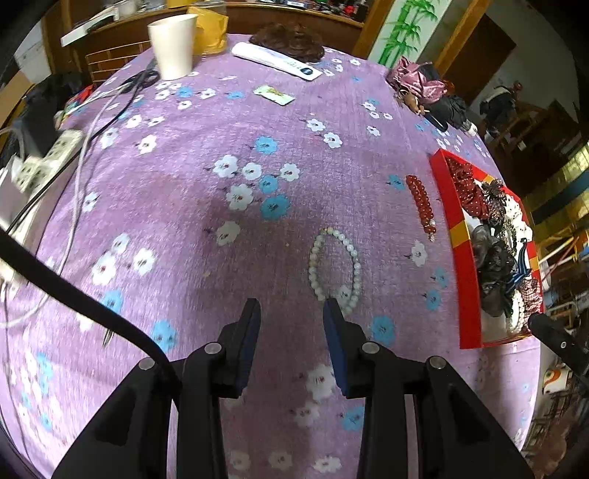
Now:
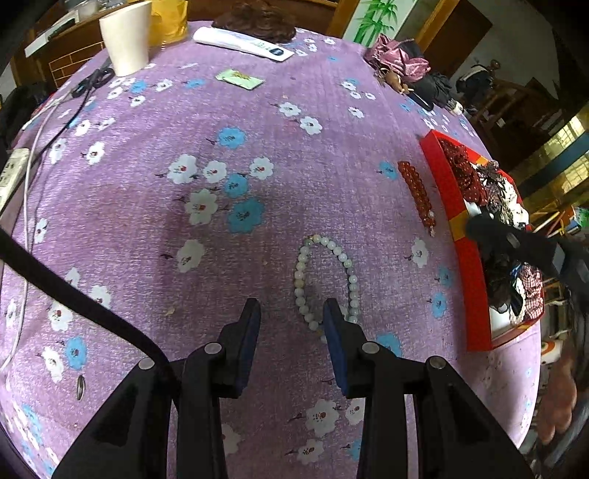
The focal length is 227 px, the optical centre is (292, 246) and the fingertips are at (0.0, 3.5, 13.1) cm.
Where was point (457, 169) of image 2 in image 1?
[459, 184]
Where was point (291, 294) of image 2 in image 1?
[306, 271]
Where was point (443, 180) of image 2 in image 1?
[447, 193]
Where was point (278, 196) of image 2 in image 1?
[302, 195]
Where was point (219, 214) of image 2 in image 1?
[253, 204]
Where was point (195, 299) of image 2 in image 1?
[229, 266]
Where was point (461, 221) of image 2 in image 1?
[460, 231]
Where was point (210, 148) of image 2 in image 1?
[248, 152]
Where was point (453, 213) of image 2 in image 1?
[453, 223]
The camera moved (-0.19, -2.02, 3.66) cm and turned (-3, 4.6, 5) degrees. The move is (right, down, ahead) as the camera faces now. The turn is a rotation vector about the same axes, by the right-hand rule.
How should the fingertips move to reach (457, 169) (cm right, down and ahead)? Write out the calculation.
Match in image 1: (459, 184)
Lens distortion: significant, but it mostly cancels in the depth
Without the rotation = (459, 184) rotated by (3, -4.6, -5) degrees = (429, 162)
Disparity in x = 429 - 457 = -28 px
Pixels from centre = 429 - 292 = 137 px
Depth = (focal length * move right - pixels from centre * move ahead) / disparity = (227 * (-0.19) - 137 * 3.66) / (-28) = (-43.13 - 501.42) / (-28) = -544.55 / (-28) = 19.4 cm
Right of the camera ~ 18.4 cm
Down from the camera ~ -8.7 cm
From the fingertips = (right, down, depth) - fingertips = (18.4, -8.7, 19.4) - (0.0, 3.5, 13.1) = (18.4, -12.2, 6.3) cm
Would the fingertips close on that exact spot? no
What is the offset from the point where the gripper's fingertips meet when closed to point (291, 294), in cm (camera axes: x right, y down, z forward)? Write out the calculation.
Match in image 1: (306, 271)
Lens distortion: small
Without the rotation = (306, 271) rotated by (3, -4.6, -5) degrees = (289, 258)
Disparity in y = 258 - 294 = -36 px
Pixels from centre = 258 - 246 = 12 px
Depth = (focal length * move down - pixels from centre * move ahead) / disparity = (227 * (-2.02) - 12 * 3.66) / (-36) = (-458.54 - 43.92) / (-36) = -502.46 / (-36) = 14.0 cm
Right of the camera = (x - centre x) * depth / focal length = (291 - 292) * 14.0 / 227 = -0.1 cm
Down from the camera = (y - centre y) * depth / focal length = (294 - 246) * 14.0 / 227 = 3.0 cm
From the fingertips = (right, down, depth) - fingertips = (-0.1, 3.0, 14.0) - (0.0, 3.5, 13.1) = (-0.1, -0.5, 0.9) cm
Would the fingertips close on that exact spot? maybe
